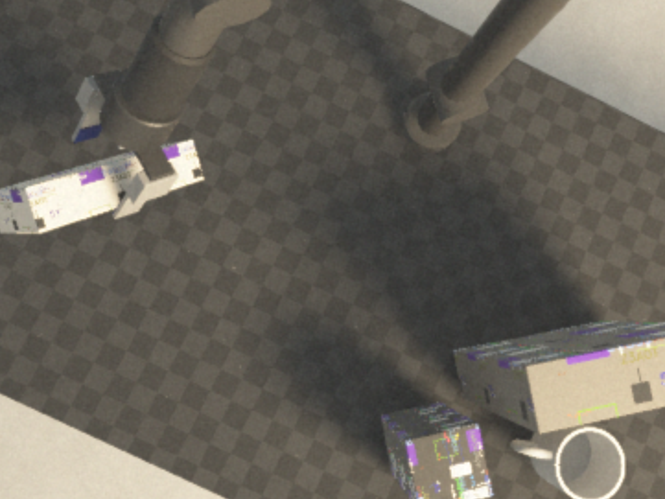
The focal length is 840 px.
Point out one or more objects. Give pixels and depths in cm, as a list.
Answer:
- mug [579, 461]: 98.5 cm

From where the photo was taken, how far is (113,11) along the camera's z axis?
1.00 meters

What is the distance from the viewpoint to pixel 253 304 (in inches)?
38.63

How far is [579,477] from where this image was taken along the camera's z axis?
38.62 inches

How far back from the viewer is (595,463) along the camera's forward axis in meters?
0.97

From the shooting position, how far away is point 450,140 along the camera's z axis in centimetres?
97.5

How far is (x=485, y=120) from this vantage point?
3.324 ft

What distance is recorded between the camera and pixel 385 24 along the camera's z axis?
1.01 metres

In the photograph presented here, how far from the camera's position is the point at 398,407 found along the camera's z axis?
982 mm
